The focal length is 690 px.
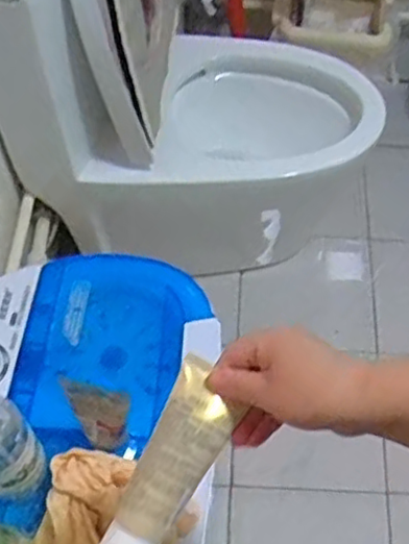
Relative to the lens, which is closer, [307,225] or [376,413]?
[376,413]

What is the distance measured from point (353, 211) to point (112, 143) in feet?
2.254

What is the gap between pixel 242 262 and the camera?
5.204ft

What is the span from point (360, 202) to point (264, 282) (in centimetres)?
30.9

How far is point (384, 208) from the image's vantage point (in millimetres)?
1757

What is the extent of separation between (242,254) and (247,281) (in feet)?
0.514

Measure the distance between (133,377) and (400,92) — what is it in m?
1.248

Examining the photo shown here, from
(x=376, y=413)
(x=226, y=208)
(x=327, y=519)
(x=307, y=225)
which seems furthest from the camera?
(x=307, y=225)

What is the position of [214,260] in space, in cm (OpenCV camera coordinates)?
(2.4, -2.6, 155.4)

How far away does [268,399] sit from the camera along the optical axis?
0.460 meters

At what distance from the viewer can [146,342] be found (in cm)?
92.3

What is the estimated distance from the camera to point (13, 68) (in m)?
1.059

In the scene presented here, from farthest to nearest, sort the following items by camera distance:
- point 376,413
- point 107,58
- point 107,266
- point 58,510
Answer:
point 107,58 → point 107,266 → point 58,510 → point 376,413

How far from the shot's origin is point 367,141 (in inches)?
56.46

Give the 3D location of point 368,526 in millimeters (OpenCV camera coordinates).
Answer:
(316, 490, 1281)

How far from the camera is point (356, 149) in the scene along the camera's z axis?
4.708 ft

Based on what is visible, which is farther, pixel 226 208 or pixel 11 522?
pixel 226 208

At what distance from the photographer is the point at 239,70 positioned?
1.473 m

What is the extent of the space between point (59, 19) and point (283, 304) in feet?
3.068

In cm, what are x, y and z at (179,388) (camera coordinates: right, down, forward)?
(-1.7, 8.5, 49.8)

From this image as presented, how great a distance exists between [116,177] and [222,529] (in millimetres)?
688

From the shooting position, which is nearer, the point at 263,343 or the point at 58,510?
the point at 263,343

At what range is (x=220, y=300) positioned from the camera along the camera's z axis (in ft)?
5.234
